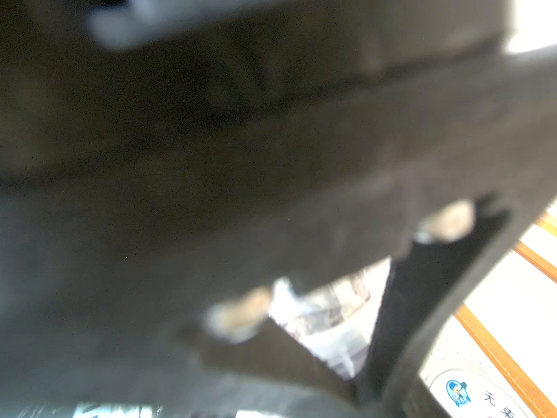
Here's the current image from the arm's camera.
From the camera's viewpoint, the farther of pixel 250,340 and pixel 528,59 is pixel 250,340.
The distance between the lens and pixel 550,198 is 4 centimetres.
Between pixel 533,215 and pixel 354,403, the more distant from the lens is pixel 354,403.
